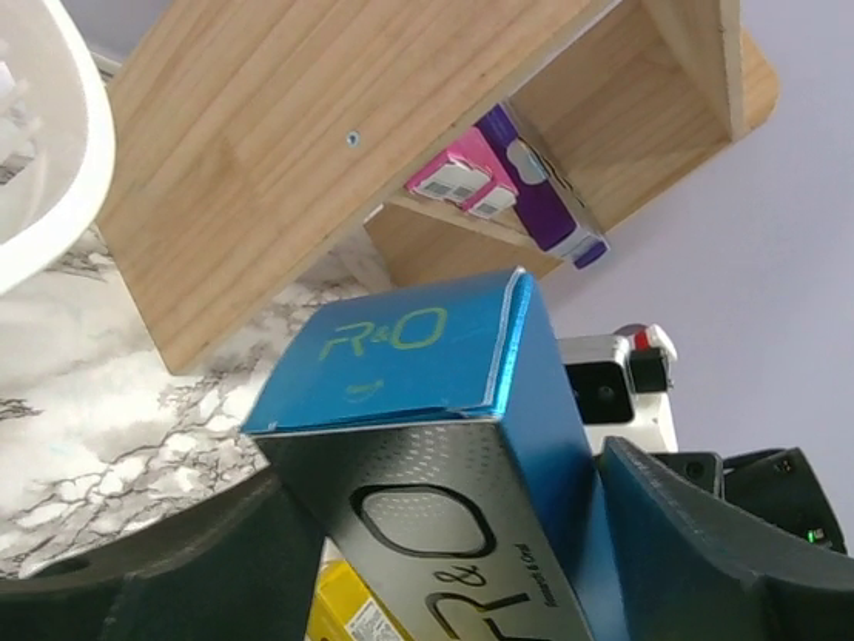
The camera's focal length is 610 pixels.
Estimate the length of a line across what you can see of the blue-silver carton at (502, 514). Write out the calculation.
Physical span ≈ 5.7 cm
Endpoints: (350, 561), (598, 485)
Span in pixels = √((598 − 350)² + (561 − 485)²) = 259 px
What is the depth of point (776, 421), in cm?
73.0
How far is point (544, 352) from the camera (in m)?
0.112
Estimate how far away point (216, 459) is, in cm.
41.1
